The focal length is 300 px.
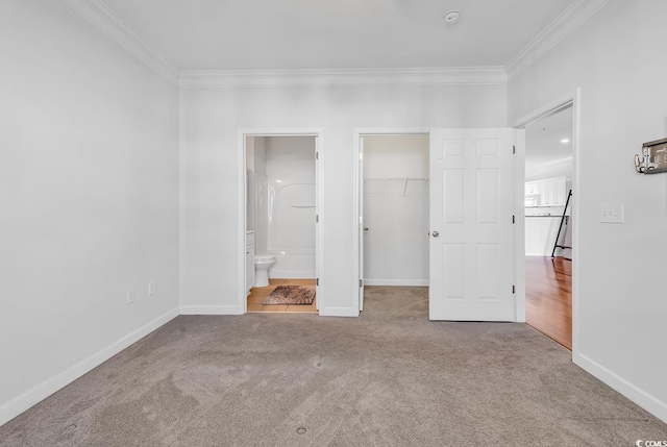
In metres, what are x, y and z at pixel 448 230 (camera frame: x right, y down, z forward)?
(1.18, 0.07, 3.09)

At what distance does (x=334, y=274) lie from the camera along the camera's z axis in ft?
10.8

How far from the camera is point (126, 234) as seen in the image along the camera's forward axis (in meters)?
2.53

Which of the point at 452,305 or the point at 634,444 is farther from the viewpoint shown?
the point at 452,305

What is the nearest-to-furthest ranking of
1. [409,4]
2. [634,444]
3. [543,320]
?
1. [634,444]
2. [409,4]
3. [543,320]

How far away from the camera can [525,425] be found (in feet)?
5.14

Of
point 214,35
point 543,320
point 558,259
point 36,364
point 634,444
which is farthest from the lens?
point 558,259

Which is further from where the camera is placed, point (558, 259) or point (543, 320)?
point (558, 259)

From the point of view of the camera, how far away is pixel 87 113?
7.04 feet

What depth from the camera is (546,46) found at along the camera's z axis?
255cm

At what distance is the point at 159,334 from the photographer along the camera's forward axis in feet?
9.07

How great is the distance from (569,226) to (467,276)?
6566mm

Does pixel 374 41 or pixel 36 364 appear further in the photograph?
pixel 374 41

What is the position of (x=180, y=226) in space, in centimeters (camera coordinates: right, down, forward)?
(-168, 3, 331)

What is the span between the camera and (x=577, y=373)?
2086 mm

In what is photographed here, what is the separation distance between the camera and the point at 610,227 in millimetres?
1961

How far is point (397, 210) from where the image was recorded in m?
4.71

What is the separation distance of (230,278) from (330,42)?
2575mm

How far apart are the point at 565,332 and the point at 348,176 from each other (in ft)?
8.31

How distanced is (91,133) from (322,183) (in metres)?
1.99

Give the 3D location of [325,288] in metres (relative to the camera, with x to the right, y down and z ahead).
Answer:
(-0.09, 0.71, 3.31)

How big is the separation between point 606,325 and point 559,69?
1972 mm

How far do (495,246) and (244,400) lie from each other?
2.64 meters
